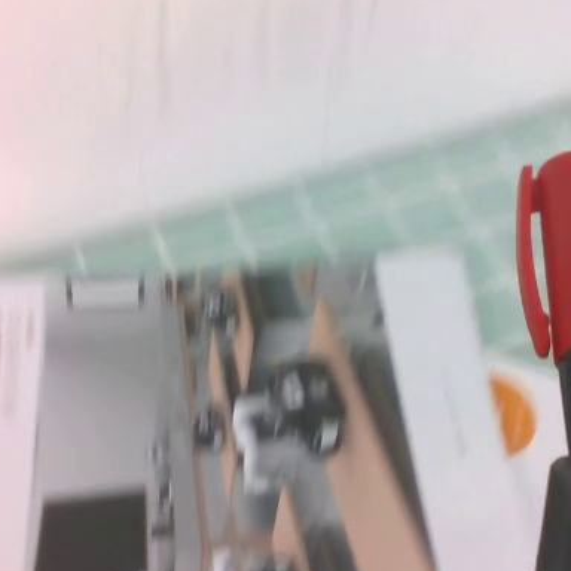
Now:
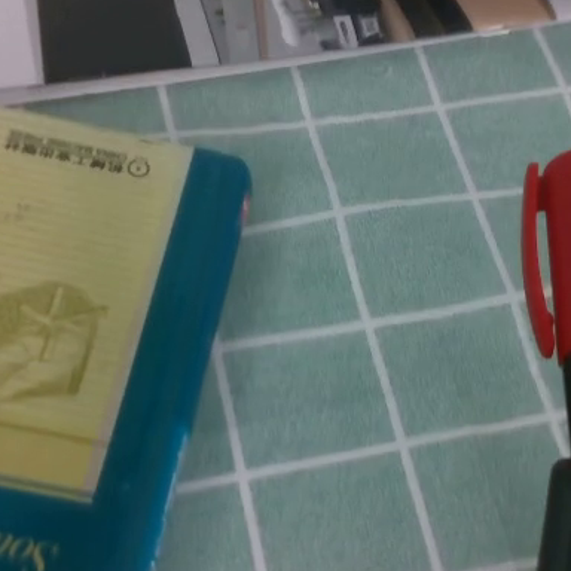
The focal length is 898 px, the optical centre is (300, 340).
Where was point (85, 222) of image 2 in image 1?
out of view
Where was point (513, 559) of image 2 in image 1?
out of view
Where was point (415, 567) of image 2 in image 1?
out of view
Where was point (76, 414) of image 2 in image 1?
out of view
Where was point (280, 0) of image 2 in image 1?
out of view
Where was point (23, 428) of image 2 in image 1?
out of view
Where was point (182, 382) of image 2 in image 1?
out of view
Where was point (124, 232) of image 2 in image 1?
out of view
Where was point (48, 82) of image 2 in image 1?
out of view
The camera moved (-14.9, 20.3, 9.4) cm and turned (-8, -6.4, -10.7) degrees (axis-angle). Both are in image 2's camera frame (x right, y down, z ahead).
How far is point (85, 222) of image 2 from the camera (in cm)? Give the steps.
In image 1: out of view, so can't triangulate
Estimated depth ≈ 25.9 cm
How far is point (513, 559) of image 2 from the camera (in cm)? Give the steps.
In image 1: out of view, so can't triangulate
Estimated depth ≈ 24.9 cm
